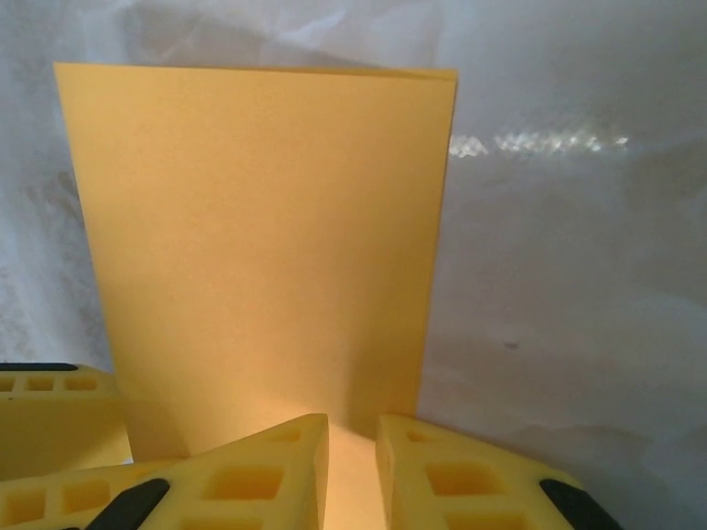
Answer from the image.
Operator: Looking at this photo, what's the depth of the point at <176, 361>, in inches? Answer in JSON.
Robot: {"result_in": 4.6}
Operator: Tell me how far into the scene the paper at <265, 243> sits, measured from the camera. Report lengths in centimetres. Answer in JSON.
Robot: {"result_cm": 9.1}
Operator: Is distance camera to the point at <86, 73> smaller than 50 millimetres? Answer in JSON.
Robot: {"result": false}
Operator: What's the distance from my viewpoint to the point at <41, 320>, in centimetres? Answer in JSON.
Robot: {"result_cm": 20.6}
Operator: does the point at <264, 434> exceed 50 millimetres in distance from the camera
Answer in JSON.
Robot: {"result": true}
